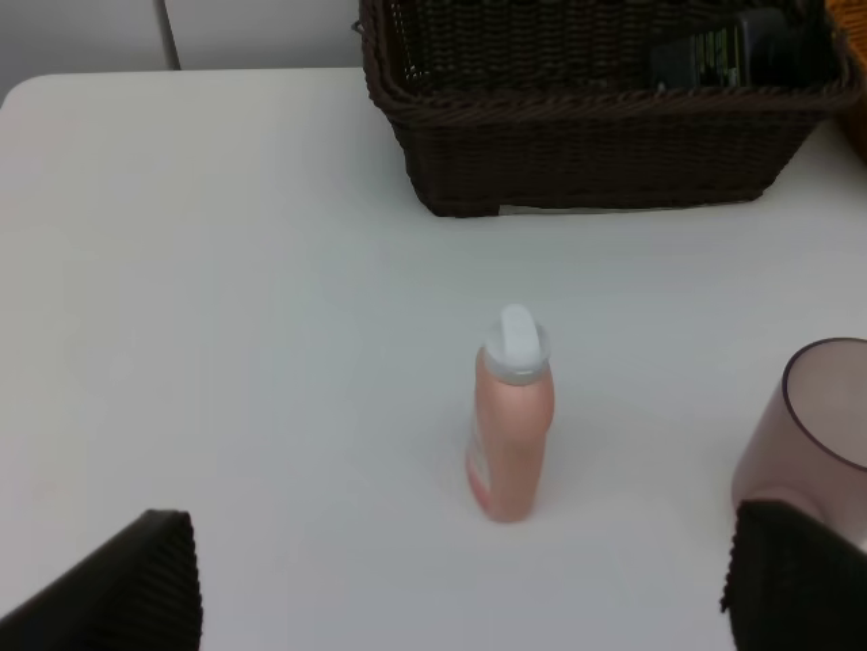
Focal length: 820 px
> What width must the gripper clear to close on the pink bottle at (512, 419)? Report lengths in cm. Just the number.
3.3
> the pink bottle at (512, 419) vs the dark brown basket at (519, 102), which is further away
dark brown basket
